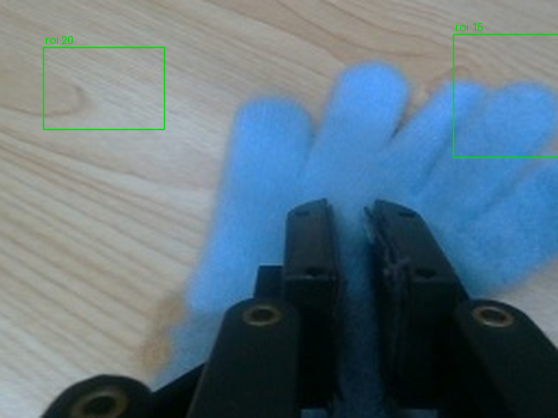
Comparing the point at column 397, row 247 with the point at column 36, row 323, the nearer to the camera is the point at column 397, row 247.
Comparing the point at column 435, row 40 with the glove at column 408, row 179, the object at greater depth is the point at column 435, row 40.
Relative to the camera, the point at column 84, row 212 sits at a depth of 12.4 cm.
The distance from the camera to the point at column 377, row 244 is 9.1 cm.
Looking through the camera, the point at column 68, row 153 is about 13.2 cm away.
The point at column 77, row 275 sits 11.7 cm from the camera.
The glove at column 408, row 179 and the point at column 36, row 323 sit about 9.2 cm from each other.
